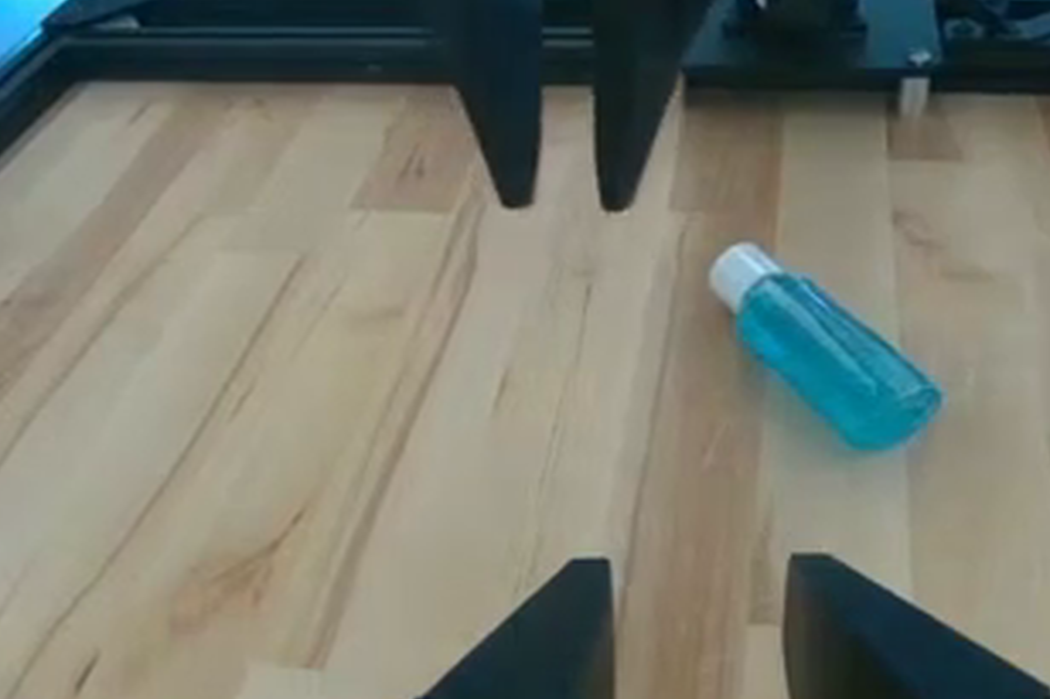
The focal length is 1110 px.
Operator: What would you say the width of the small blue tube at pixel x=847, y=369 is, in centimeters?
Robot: 3 centimeters
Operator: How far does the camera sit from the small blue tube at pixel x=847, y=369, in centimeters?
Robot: 34 centimeters
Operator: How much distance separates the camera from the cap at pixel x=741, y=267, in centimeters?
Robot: 38 centimeters
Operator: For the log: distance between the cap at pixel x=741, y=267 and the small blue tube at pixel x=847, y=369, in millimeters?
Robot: 60 millimeters
